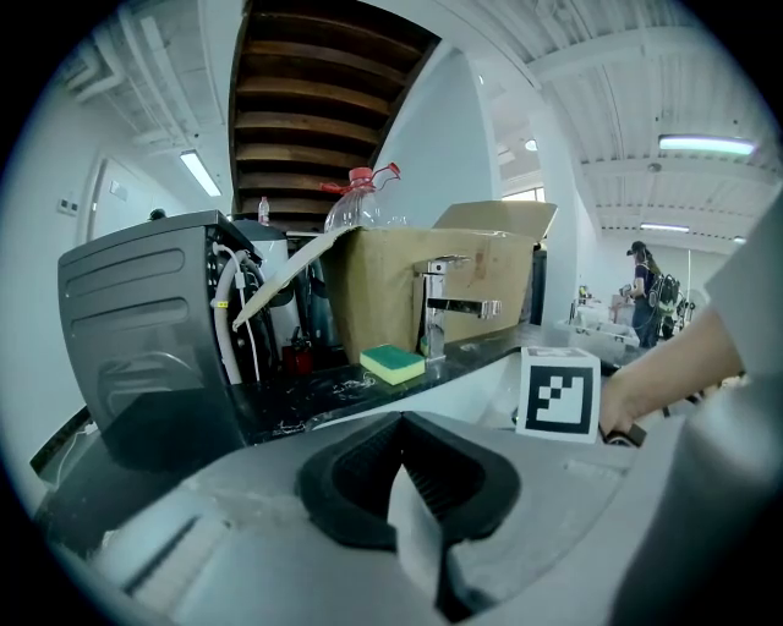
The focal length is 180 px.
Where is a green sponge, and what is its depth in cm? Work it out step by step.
Location: (392, 362)
Edges: (360, 353), (419, 375)
Size in pixels = sqrt((419 - 360)^2 + (375 - 353)^2) = 63 px
Physical size: about 9.8 cm
Depth = focal length * physical size / size in pixels = 180 * 9.8 / 63 = 28.0 cm
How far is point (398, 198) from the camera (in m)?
1.296
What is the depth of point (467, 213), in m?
0.764
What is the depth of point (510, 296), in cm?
48.8
